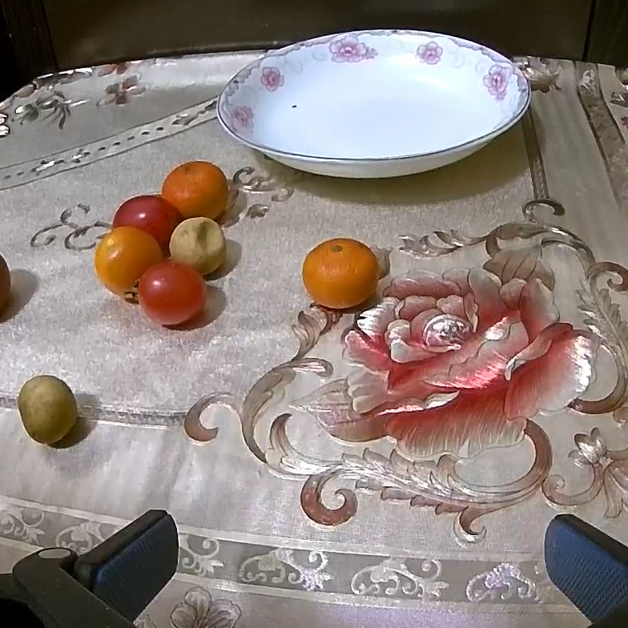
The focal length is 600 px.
the depth move for the flowered plate at (x=365, y=104) to reach the orange at (x=339, y=271), relative to the camera, is closer
the on-screen vertical direction for getting the orange at (x=339, y=271) to the flowered plate at (x=365, y=104) is up
